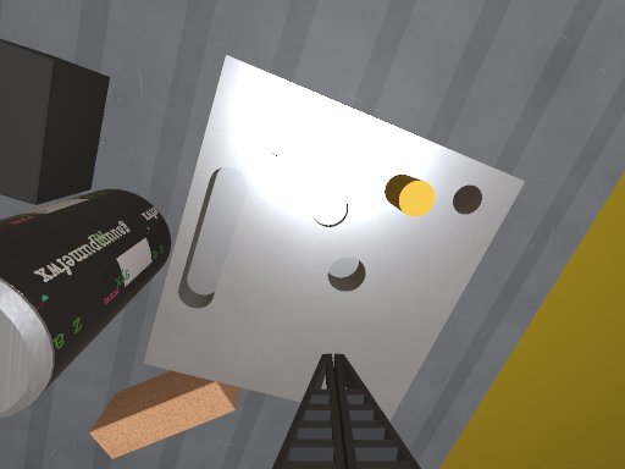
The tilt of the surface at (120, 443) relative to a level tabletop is 0 degrees.
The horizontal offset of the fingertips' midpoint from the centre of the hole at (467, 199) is 3.3 in.
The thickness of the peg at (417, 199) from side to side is 0.6 in.
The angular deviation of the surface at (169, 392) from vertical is 0 degrees.
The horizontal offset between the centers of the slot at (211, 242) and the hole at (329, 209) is 2.3 in.
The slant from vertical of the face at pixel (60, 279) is 0 degrees.
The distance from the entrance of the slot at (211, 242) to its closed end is 0.5 in.
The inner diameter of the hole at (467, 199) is 0.6 in.
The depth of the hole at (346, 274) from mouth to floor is 0.6 in.
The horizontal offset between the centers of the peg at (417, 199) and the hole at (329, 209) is 1.3 in.
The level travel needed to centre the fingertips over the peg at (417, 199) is 2.5 in.
